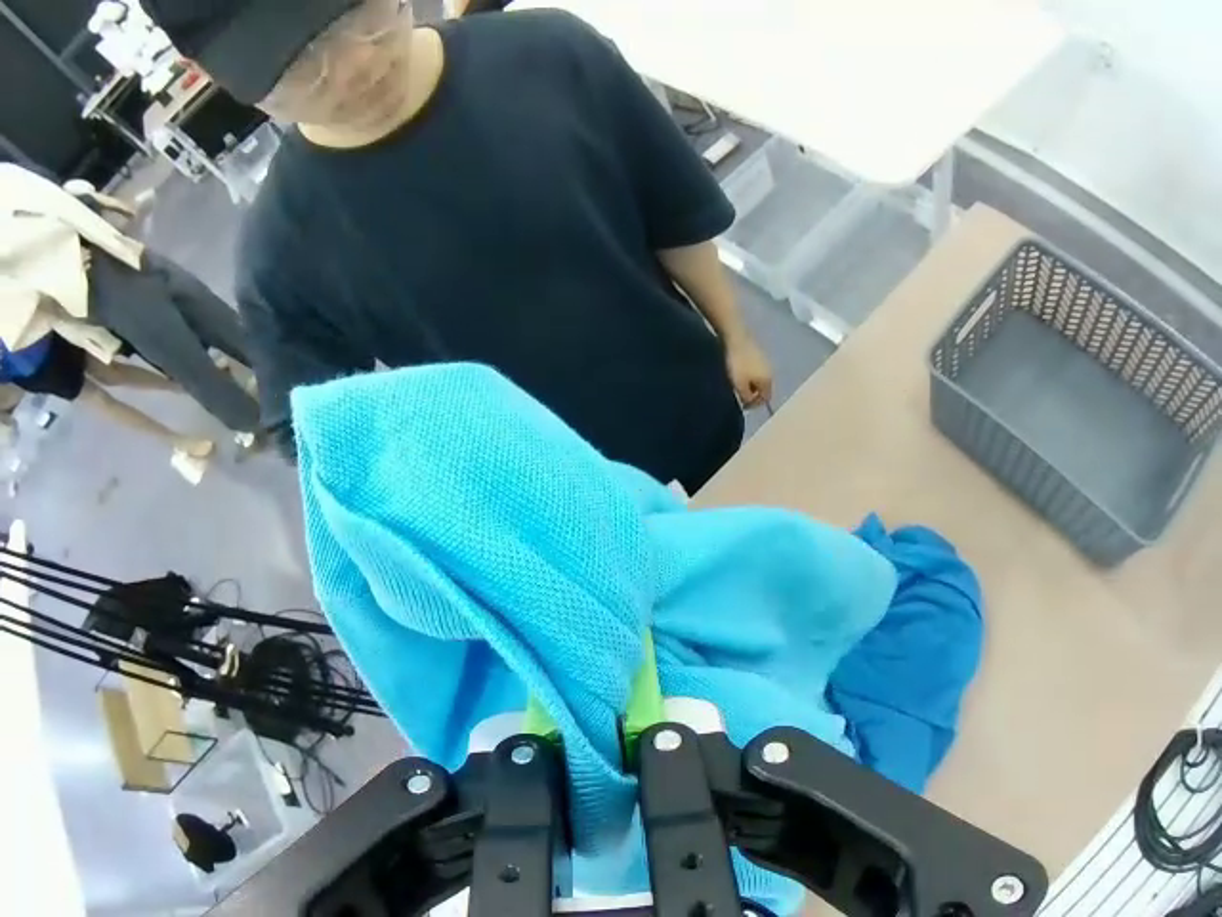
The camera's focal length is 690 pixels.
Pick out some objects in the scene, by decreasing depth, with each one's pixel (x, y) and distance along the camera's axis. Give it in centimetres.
- white table: [883, 90], 95.3 cm
- gray plastic basket: [1062, 386], 68.3 cm
- blue cloth: [900, 690], 60.4 cm

